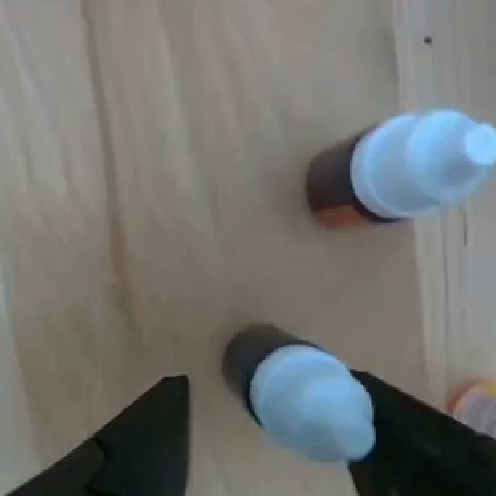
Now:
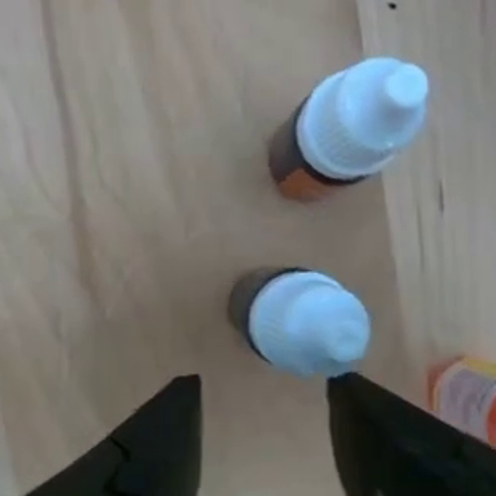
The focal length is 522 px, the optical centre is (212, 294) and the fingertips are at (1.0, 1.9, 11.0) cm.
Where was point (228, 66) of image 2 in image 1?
[270, 96]
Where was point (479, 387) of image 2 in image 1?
out of view
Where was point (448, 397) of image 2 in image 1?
[469, 421]
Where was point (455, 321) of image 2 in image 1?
[473, 347]
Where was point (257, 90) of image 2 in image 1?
[297, 121]
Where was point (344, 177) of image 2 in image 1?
[391, 217]
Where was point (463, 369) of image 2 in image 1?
[482, 395]
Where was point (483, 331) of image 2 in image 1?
out of view
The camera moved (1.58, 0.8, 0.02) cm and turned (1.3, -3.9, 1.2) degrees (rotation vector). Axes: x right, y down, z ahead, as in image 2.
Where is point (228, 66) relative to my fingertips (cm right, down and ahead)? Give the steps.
In image 1: (270, 96)
Lens distortion: small
Corrected for the turn = (270, 96) rotated by (-1.3, 3.9, -1.2) degrees = (302, 106)
Parallax in x = 302 - 228 = 74 px
Pixels from centre = 302 - 212 = 90 px
Depth = (focal length · move right - pixels from centre · move ahead) / parallax = (522 · 1.58 - 90 · 0.02) / 74 = (824.76 - 1.8) / 74 = 822.96 / 74 = 11.1 cm
Right of the camera = (x - centre x) · depth / focal length = (228 - 212) · 11.1 / 522 = 0.3 cm
Down from the camera = (y - centre y) · depth / focal length = (66 - 294) · 11.1 / 522 = -4.8 cm
From the fingertips = (right, down, depth) - fingertips = (0.3, -4.8, 11.1) - (1.0, 1.9, 11.0) = (-0.7, -6.7, 0.1) cm
Between the fingers? no
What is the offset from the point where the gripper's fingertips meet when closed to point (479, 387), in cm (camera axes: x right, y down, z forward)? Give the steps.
In image 1: out of view, so can't triangulate
Depth ≈ 10.8 cm
Right of the camera = (x - centre x) · depth / focal length = (479 - 212) · 10.8 / 522 = 5.5 cm
Down from the camera = (y - centre y) · depth / focal length = (387 - 294) · 10.8 / 522 = 1.9 cm
From the fingertips = (right, down, depth) - fingertips = (5.5, 1.9, 10.8) - (1.0, 1.9, 11.0) = (4.5, 0.0, -0.2) cm
Between the fingers? maybe
